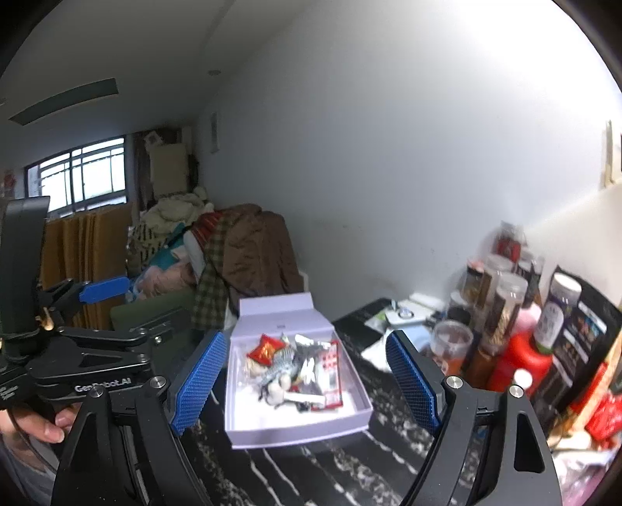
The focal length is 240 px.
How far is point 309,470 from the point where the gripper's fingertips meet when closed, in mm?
291

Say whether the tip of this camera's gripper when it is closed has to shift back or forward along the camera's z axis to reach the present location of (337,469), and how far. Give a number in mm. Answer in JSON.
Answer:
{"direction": "forward", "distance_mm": 126}

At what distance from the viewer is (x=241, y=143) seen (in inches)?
55.33

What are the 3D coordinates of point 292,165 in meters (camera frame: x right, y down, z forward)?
(-0.068, -0.456, 1.016)

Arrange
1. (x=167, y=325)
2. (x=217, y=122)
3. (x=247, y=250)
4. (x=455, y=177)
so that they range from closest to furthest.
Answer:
(x=167, y=325), (x=455, y=177), (x=247, y=250), (x=217, y=122)

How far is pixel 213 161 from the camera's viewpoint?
78.93 inches

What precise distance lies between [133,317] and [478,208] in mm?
1352

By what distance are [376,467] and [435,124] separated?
2.400 feet

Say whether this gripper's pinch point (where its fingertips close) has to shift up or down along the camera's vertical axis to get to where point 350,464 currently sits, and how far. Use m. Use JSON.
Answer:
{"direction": "down", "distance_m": 0.259}

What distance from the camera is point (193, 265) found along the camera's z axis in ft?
2.847

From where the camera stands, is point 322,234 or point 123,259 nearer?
point 322,234

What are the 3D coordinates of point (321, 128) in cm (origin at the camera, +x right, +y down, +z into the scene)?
(5.5, -52.5, 80.6)

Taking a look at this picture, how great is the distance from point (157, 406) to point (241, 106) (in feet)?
5.667

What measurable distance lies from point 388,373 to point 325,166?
2.397 ft

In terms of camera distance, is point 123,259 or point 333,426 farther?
point 123,259

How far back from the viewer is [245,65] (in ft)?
3.811

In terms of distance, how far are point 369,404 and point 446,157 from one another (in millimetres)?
569

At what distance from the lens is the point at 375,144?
644 mm

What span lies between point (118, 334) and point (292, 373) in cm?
32.1

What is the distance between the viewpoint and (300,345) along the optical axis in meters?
0.416

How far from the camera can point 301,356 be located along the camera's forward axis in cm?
39.8

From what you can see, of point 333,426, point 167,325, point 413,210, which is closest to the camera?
point 167,325

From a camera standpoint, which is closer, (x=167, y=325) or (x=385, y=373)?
(x=167, y=325)

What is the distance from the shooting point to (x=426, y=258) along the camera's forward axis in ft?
1.996

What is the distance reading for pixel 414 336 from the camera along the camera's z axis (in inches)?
19.63

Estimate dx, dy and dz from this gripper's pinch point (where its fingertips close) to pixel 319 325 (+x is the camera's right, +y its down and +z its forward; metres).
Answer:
(0.026, 0.096, 0.393)

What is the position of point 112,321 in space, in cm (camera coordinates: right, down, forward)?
(-92.6, 26.3, 83.6)
